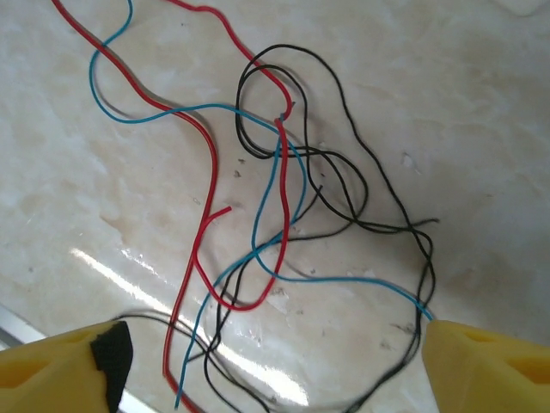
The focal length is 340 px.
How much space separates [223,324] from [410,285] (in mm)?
116

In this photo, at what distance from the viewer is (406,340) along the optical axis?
20.3cm

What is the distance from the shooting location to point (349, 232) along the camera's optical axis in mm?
206

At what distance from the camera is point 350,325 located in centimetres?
20.5

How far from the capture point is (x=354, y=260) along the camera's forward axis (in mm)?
205

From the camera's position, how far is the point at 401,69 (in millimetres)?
205

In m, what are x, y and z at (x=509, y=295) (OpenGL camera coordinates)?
(0.140, -0.051, -0.200)

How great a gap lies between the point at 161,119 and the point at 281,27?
3.72 inches

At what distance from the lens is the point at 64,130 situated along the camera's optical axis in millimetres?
216

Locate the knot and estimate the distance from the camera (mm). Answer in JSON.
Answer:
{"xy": [282, 120], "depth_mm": 198}

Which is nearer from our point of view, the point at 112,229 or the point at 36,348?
the point at 36,348

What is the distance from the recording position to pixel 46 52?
21.7 centimetres

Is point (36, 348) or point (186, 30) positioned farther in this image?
point (186, 30)

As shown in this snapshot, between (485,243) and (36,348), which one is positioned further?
(485,243)

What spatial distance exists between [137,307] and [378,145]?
0.590 feet

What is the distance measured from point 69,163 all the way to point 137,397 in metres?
0.155

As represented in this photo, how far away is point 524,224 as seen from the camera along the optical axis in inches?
7.87

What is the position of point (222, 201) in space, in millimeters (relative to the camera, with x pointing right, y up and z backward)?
(-33, 5, -210)
